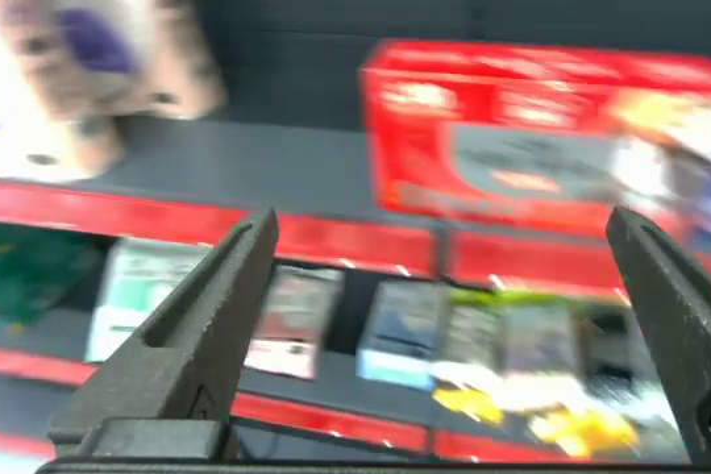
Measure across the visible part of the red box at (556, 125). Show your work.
Physical size: about 13.0 cm
Opposite edges: (551, 229), (561, 49)
Size in the image = sqrt((561 - 551)^2 + (229 - 49)^2) = 180 px
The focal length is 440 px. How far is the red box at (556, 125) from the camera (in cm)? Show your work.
Distance = focal length * physical size / size in the image = 440 * 13.0 / 180 = 31.8 cm
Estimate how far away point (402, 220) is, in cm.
36.2
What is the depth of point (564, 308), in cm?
68.5
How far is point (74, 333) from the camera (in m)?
0.80
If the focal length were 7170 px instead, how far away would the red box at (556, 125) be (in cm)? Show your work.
Distance = focal length * physical size / size in the image = 7170 * 13.0 / 180 = 517.8 cm
